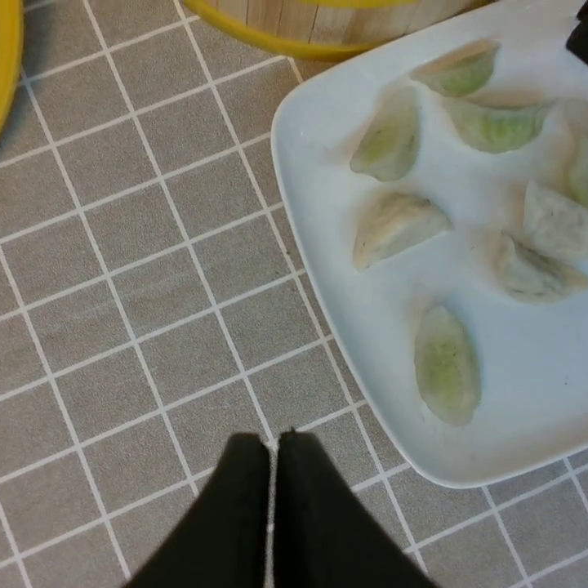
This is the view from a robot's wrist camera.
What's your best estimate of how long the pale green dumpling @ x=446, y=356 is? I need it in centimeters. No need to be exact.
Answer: 6
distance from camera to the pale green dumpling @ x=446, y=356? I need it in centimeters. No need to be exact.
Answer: 38
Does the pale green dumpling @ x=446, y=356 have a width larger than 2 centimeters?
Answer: Yes
